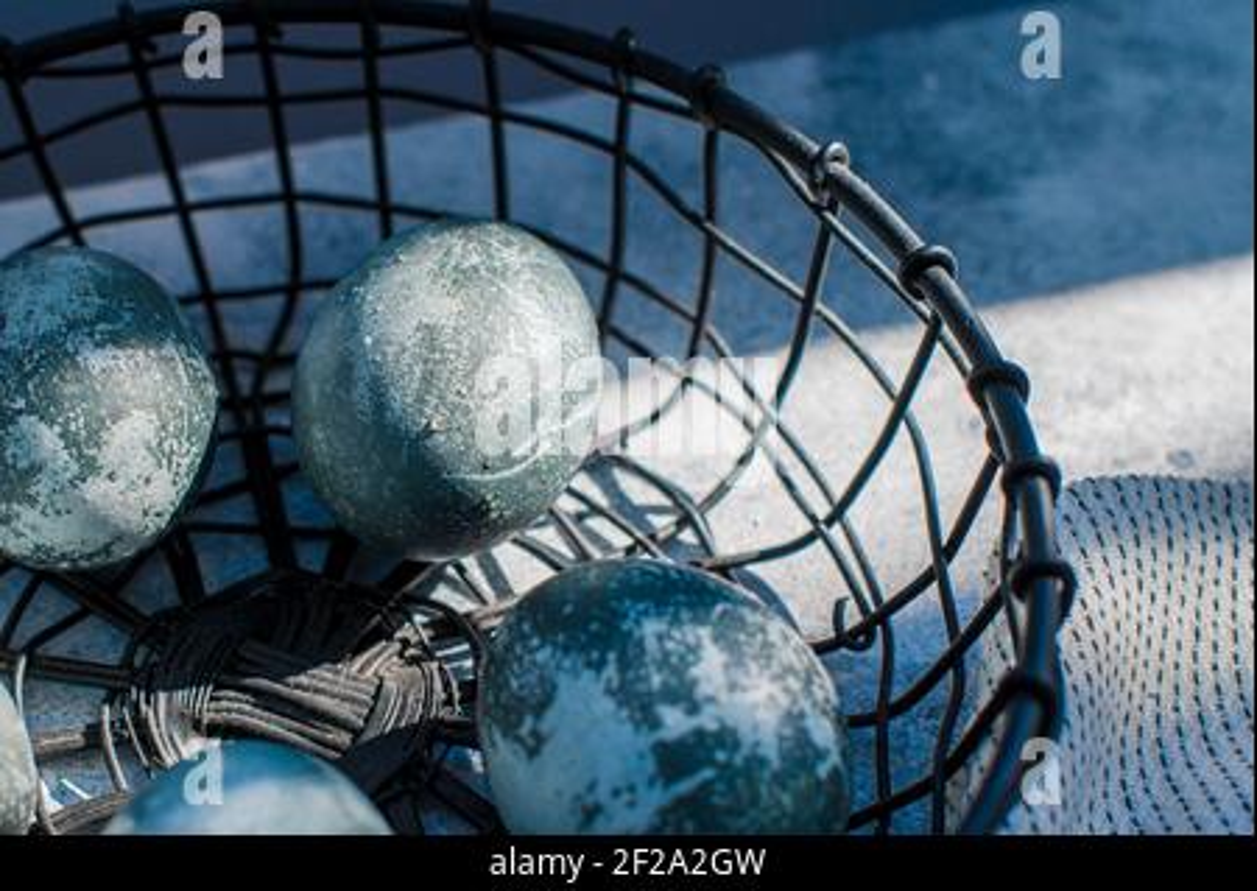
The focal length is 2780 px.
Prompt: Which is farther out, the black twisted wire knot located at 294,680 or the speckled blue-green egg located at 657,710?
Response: The black twisted wire knot

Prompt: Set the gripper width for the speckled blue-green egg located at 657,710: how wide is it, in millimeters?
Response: 49 millimeters

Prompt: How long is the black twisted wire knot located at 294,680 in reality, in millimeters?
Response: 49 millimeters

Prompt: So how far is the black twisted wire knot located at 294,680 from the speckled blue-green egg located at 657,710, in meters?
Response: 0.081 meters

